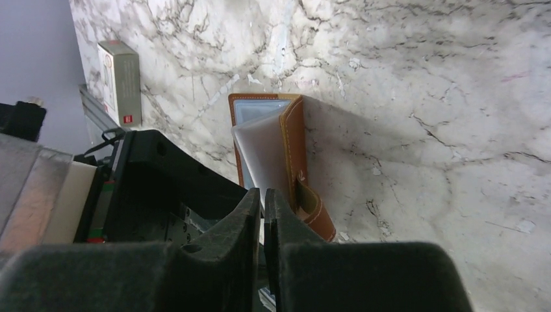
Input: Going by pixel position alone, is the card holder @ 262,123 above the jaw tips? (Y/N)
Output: Y
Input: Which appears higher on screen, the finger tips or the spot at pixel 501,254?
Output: the finger tips
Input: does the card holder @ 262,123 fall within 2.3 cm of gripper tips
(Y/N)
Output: N
